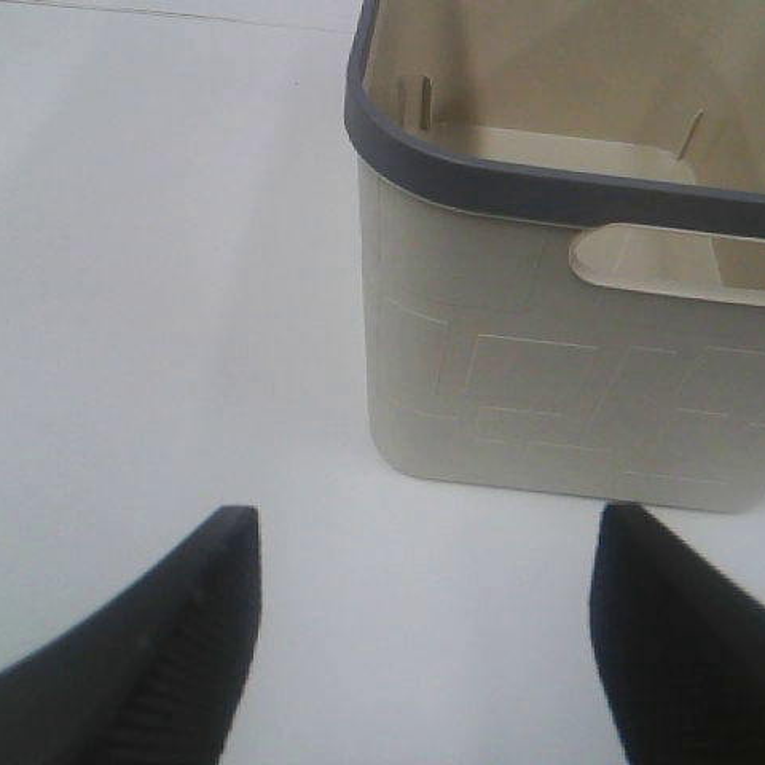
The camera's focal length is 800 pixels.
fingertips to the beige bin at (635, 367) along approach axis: 18.8 cm
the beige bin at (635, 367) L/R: right
